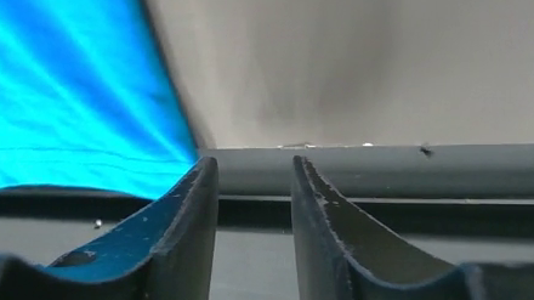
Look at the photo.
Prompt: How far ahead, along the approach direction, is the blue fabric @ 21,75 from the gripper fingers?
Response: about 37 mm

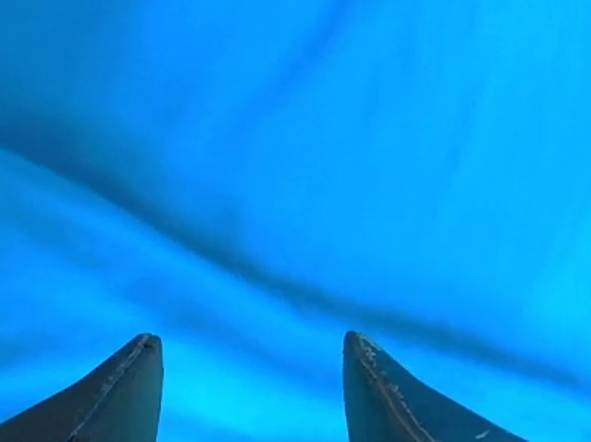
Prompt: How far ahead, along the approach direction, is the blue cloth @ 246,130 from the gripper fingers?
Response: about 83 mm

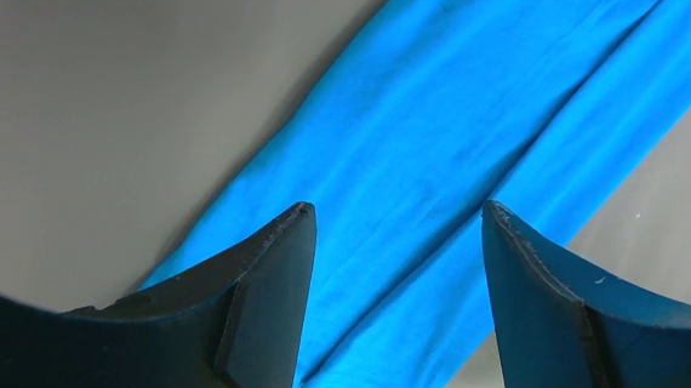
Prompt: How far ahead, along the approach direction, is the blue cloth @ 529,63 from the gripper fingers?
Response: about 129 mm

